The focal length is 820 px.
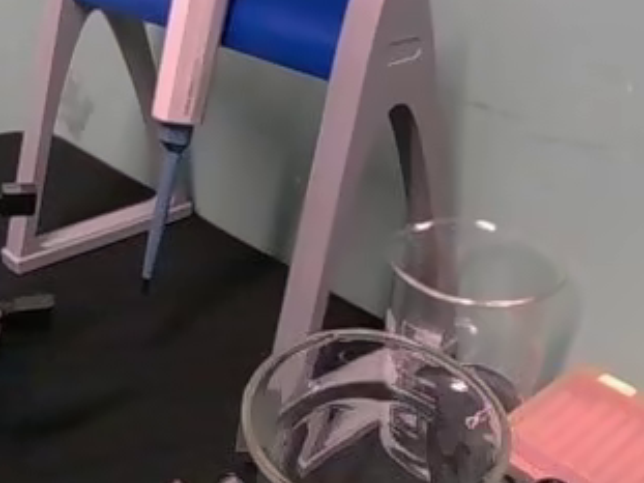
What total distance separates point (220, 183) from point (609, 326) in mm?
350

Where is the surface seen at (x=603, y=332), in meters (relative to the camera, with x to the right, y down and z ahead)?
(0.159, 0.051, 0.466)

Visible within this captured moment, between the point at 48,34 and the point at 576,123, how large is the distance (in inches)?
14.41

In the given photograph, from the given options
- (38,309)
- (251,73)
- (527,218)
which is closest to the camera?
(38,309)

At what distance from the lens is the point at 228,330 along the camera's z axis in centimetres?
56.7

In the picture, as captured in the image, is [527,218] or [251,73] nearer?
[527,218]

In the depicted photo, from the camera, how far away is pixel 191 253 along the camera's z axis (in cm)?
65.9

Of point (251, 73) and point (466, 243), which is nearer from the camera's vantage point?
point (466, 243)

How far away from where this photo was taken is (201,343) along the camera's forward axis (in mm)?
553

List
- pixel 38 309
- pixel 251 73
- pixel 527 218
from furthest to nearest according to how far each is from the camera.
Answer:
pixel 251 73 → pixel 527 218 → pixel 38 309

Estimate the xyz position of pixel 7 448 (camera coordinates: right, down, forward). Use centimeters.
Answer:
(-17.1, 11.2, 45.3)

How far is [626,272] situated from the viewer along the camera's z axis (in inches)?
17.48

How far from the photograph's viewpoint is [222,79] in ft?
2.121

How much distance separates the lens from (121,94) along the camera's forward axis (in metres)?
0.766

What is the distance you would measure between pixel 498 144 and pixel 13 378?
0.326 meters

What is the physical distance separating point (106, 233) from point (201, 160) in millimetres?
102

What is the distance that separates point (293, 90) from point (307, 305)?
0.222 m

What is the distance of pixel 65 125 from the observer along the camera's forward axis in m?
0.862

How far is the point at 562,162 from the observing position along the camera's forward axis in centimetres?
45.1

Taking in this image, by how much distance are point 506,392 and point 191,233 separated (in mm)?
344

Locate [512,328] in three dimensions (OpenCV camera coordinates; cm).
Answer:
(9.4, 4.2, 40.7)

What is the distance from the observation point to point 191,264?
0.645 m
